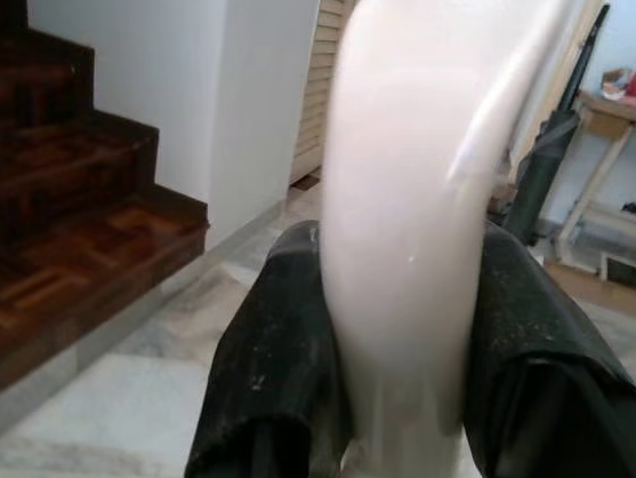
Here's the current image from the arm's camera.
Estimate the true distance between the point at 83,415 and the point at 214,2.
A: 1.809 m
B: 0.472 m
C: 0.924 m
C
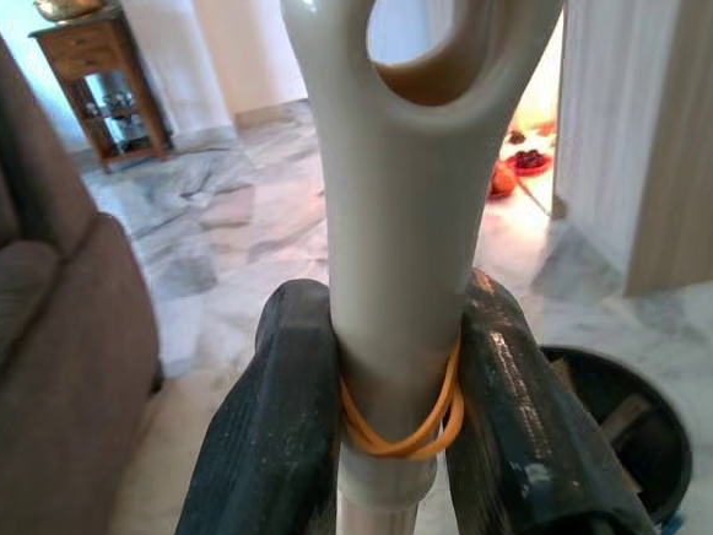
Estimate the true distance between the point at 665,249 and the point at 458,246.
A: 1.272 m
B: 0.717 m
A
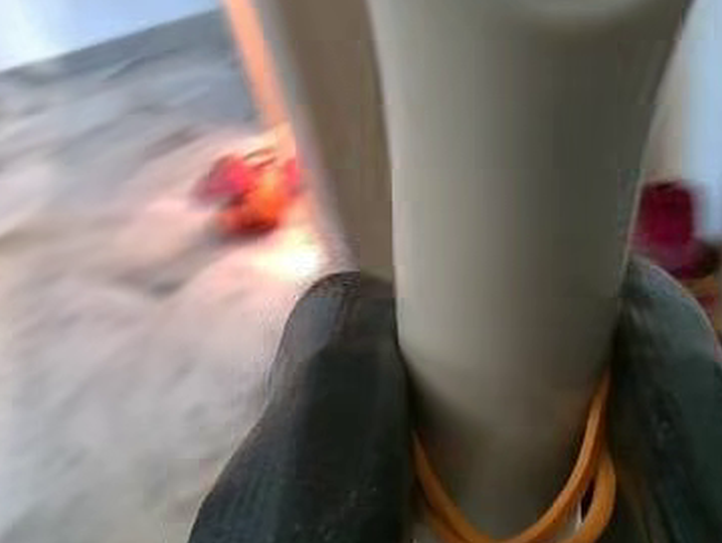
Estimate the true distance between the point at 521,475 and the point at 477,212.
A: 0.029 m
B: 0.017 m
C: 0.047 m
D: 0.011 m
A
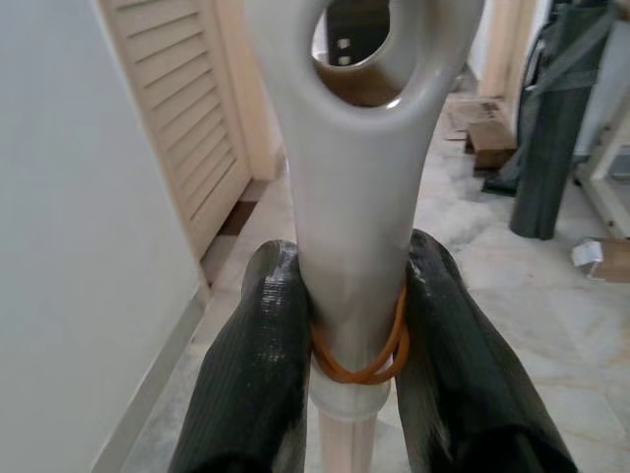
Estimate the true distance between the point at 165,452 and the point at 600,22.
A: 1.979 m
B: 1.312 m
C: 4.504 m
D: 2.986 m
B
